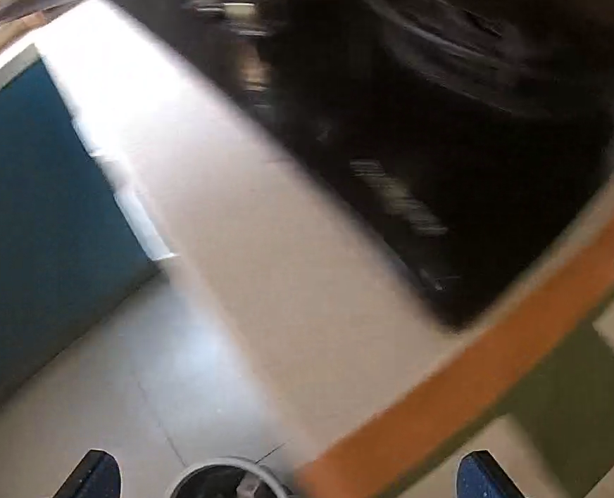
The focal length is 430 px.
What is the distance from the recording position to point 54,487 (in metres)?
0.861

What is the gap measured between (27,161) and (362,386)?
0.754 metres

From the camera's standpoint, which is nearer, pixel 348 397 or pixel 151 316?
pixel 348 397

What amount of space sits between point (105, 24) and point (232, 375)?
2.595 ft

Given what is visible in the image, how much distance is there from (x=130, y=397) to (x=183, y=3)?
909 millimetres

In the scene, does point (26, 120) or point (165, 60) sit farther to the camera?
point (26, 120)

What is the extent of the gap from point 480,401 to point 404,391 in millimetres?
39

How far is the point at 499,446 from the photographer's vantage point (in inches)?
6.81

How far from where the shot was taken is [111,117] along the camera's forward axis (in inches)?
13.67

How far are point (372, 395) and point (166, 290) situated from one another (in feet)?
3.292

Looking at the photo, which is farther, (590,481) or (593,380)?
(593,380)

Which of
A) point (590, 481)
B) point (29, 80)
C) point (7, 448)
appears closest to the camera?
point (590, 481)

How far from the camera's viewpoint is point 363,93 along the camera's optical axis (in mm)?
298

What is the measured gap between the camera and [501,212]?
0.235 m

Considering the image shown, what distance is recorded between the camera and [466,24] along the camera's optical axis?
25.6cm

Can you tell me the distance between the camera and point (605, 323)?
7.60 inches

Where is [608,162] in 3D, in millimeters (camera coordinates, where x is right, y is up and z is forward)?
(210, 71, 242)

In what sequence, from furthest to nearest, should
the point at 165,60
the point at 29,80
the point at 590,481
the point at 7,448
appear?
the point at 7,448, the point at 29,80, the point at 165,60, the point at 590,481

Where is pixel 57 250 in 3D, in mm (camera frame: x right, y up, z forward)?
(-556, 18, 845)

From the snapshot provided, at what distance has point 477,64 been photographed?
0.265 meters

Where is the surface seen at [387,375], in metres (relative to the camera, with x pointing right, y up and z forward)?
(0.040, -0.061, 0.199)

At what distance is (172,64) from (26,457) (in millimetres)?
1143

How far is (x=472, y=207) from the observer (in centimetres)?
23.9
